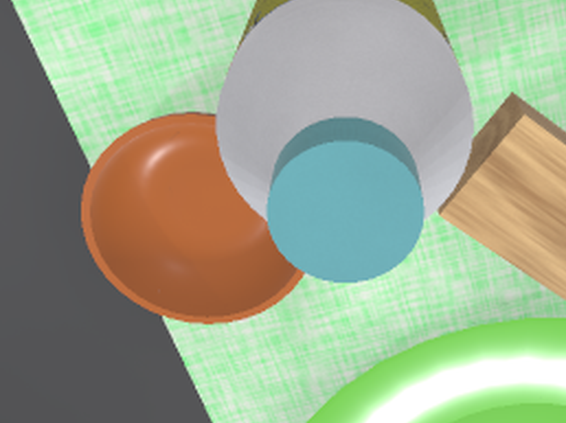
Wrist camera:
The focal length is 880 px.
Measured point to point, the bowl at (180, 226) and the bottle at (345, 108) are 6 in apart.
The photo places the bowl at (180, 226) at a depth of 13 in.
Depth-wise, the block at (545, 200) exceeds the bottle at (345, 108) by 5 in.
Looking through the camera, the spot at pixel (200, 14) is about 12 in away.
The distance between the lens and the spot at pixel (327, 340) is 14 in.
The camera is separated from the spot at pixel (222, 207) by 13 in.
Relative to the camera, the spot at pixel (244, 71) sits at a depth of 8 in.
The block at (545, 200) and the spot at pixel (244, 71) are 6 in apart.
